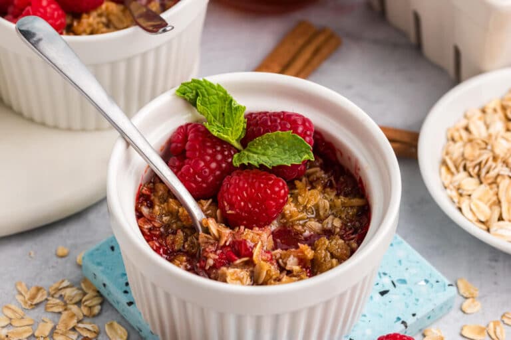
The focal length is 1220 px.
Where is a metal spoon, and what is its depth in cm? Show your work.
Pixel: (102, 101)
Opposite edges: (24, 18), (203, 217)
Size in pixels = √((203 − 24)² + (217 − 18)²) = 268 px
Actual size ≈ 8.8 cm
Depth = focal length × actual size / size in pixels = 1220 × 8.8 / 268 = 40.1 cm
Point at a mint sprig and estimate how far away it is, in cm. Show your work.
Pixel: (237, 124)
Opposite edges: (181, 85), (299, 163)
Size in pixels = √((299 − 181)² + (163 − 85)²) = 141 px
Actual size ≈ 4.6 cm
Depth = focal length × actual size / size in pixels = 1220 × 4.6 / 141 = 39.8 cm
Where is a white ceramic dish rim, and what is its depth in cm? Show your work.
Pixel: (265, 289)
Opposite edges: (113, 214), (400, 186)
Size in pixels = √((400 − 113)² + (214 − 186)²) = 288 px
Actual size ≈ 8.8 cm
Depth = focal length × actual size / size in pixels = 1220 × 8.8 / 288 = 37.3 cm
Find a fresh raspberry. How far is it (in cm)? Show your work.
Pixel: (200, 159)
Opposite edges: (183, 125), (216, 193)
Size in pixels = √((216 − 183)² + (193 − 125)²) = 76 px
Actual size ≈ 2.5 cm
Depth = focal length × actual size / size in pixels = 1220 × 2.5 / 76 = 40.1 cm
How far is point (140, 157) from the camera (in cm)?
39.7
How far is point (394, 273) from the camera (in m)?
0.431
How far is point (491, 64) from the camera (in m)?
0.503
